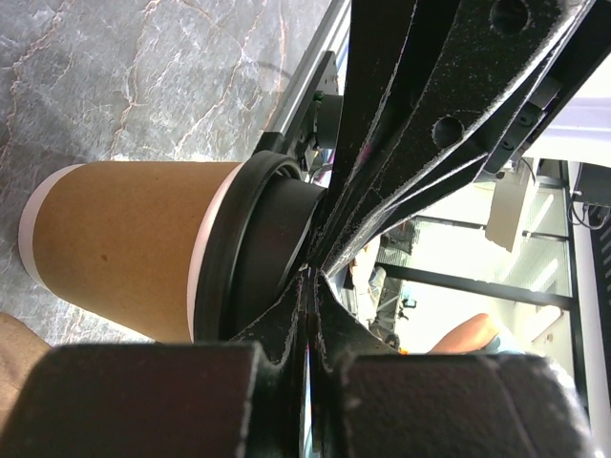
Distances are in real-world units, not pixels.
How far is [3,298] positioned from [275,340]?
5.07 inches

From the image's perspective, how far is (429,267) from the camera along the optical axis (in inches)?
158.38

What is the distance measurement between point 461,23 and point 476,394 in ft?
0.279

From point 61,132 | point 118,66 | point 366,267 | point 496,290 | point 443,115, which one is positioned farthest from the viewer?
point 496,290

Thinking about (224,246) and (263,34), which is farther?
(263,34)

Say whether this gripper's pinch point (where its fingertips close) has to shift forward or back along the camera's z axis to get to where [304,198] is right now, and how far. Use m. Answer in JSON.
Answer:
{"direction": "back", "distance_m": 0.021}

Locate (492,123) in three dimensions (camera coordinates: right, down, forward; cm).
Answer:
(6.0, -3.5, 12.2)

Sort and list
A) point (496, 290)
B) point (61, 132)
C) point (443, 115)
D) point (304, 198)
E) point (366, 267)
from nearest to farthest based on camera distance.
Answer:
point (443, 115) → point (304, 198) → point (61, 132) → point (366, 267) → point (496, 290)

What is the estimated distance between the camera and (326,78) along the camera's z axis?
44.6 cm

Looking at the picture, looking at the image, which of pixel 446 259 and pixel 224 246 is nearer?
pixel 224 246

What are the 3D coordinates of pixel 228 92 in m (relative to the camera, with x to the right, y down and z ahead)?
(-0.060, -0.101, 0.274)

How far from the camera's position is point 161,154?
216mm

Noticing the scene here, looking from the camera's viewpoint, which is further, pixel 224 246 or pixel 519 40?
pixel 224 246

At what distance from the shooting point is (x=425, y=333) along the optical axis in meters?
4.018

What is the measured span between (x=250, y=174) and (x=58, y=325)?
123mm

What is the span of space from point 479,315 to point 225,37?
3.668 ft

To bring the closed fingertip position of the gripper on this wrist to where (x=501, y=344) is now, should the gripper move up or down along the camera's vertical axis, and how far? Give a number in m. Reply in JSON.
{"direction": "down", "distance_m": 0.299}

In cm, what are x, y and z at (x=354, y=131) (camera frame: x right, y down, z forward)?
(1.4, -3.2, 12.3)

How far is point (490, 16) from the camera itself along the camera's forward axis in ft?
0.267

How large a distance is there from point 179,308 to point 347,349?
0.061 meters

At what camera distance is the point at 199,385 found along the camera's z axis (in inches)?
1.24

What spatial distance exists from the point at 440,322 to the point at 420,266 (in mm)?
632

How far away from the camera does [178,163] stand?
140mm

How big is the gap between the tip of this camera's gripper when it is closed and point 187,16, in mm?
174

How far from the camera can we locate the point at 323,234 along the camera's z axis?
5.74 inches

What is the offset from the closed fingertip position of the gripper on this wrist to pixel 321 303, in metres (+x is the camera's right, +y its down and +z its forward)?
(0.005, 0.002, -0.045)

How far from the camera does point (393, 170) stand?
120mm
